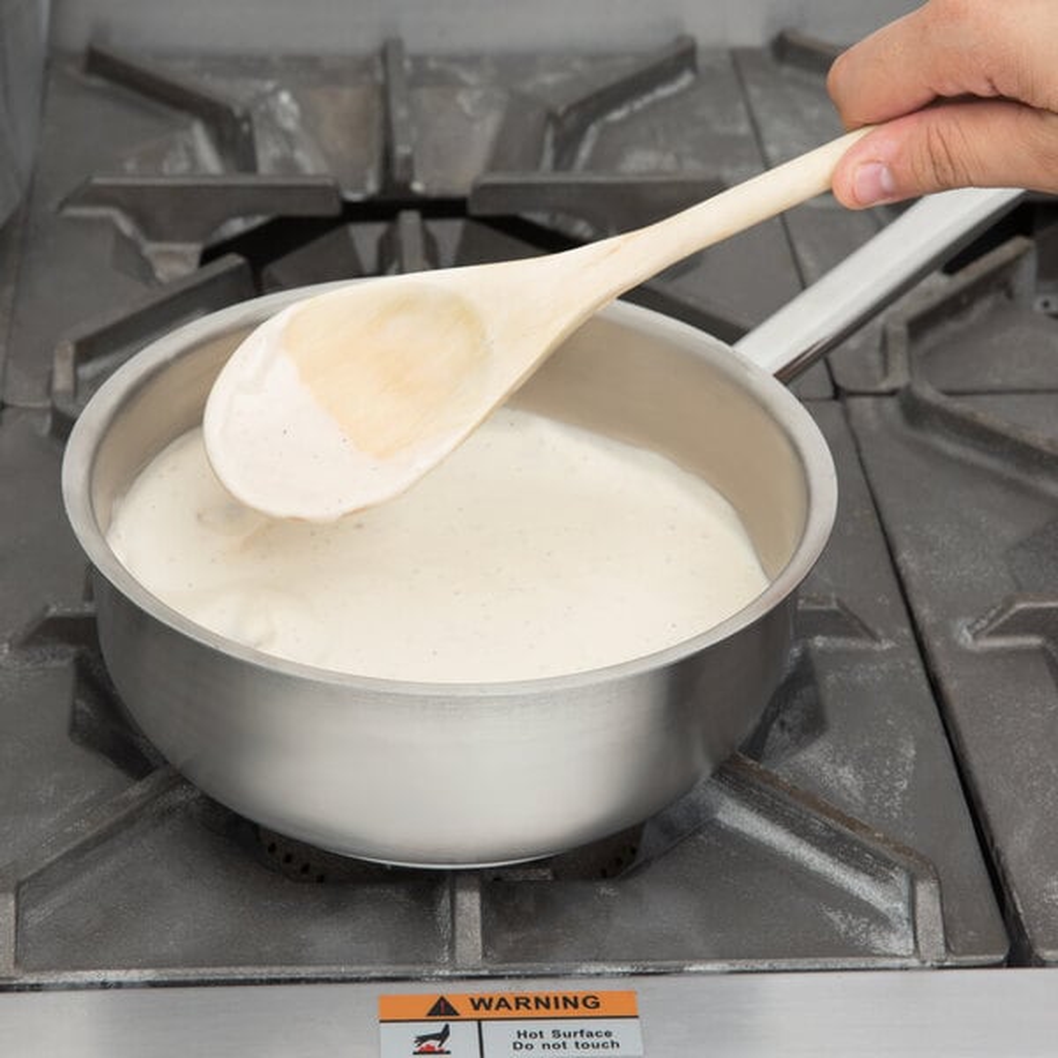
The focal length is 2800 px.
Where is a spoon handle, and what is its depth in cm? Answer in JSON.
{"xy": [707, 223], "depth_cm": 81.7}
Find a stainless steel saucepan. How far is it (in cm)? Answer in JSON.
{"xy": [508, 727], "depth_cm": 71.0}
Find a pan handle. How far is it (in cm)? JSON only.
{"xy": [873, 279], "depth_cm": 90.3}
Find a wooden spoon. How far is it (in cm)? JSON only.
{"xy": [436, 357], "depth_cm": 83.3}
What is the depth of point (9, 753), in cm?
81.2
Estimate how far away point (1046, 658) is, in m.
0.860
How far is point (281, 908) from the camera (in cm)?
77.4
